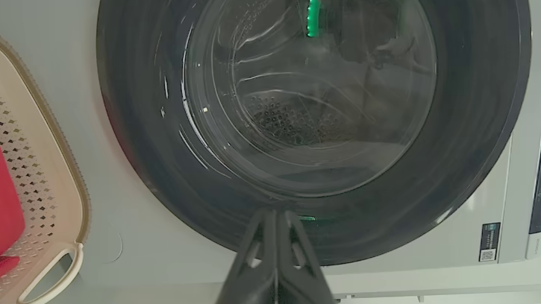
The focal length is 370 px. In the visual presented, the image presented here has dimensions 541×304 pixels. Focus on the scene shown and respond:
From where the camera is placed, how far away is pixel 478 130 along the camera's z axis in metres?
0.361

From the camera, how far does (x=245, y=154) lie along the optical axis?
1.432 feet

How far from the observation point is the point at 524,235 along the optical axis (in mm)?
412

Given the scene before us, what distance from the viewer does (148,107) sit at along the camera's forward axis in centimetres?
38.9

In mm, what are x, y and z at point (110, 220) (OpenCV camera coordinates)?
(-213, 91, 487)

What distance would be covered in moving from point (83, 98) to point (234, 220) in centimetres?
21.8

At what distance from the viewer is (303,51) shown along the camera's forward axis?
0.404 meters

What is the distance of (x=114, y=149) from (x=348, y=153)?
276 millimetres

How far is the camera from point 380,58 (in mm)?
385

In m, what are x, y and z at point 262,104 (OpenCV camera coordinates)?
(-0.009, -0.054, 0.426)

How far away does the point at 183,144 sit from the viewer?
1.330 ft

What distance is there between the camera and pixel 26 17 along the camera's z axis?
0.393m

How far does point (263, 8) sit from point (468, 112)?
0.230 m

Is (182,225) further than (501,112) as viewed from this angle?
Yes

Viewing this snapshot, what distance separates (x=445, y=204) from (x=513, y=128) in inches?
3.99

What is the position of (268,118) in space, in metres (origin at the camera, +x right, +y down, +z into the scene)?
(-0.002, -0.039, 0.430)

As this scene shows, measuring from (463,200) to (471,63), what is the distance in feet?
0.467

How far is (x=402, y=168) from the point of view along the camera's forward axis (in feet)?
1.311

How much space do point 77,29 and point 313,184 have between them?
302mm
